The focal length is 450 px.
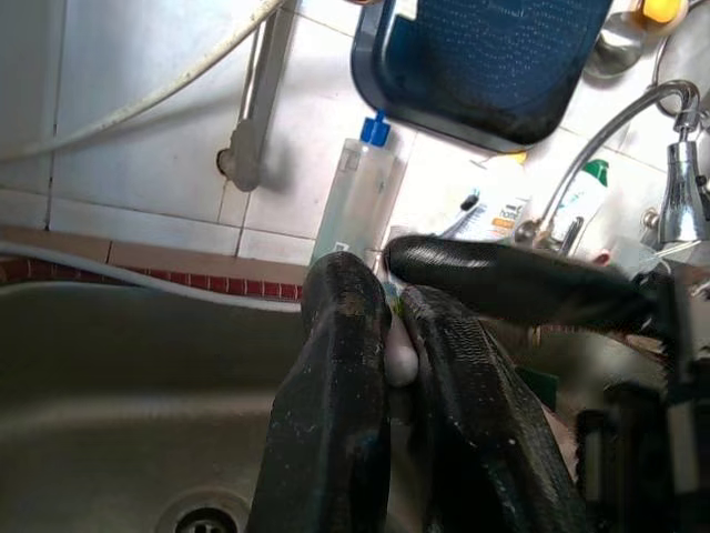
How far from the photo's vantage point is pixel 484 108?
0.53 meters

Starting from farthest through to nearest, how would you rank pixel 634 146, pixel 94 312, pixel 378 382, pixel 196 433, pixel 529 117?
pixel 634 146, pixel 529 117, pixel 196 433, pixel 94 312, pixel 378 382

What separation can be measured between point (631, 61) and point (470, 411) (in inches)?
28.61

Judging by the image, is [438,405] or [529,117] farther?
[529,117]

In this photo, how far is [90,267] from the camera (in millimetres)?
404

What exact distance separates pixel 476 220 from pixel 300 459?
57.7 centimetres

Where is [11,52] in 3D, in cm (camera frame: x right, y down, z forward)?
(-30.0, -18.4, 38.7)

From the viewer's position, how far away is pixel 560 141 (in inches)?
26.75

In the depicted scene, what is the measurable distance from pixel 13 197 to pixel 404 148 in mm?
433

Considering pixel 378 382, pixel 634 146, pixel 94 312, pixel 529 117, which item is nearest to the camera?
pixel 378 382

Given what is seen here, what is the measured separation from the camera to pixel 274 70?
1.559ft

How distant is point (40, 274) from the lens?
38.6cm

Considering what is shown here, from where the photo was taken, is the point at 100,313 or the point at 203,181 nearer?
the point at 100,313

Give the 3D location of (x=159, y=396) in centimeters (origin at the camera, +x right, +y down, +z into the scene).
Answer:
(-20.9, 14.0, 46.9)

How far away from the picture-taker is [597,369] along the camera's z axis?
76.2 centimetres

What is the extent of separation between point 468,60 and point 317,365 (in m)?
0.52

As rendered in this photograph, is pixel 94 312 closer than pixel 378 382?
No

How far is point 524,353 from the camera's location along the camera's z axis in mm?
702

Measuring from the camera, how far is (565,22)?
50.4cm

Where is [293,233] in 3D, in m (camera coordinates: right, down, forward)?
(-0.081, -0.039, 0.567)

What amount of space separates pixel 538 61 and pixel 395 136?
0.612 ft

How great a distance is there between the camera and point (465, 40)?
19.33 inches

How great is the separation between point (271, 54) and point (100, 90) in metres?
0.17
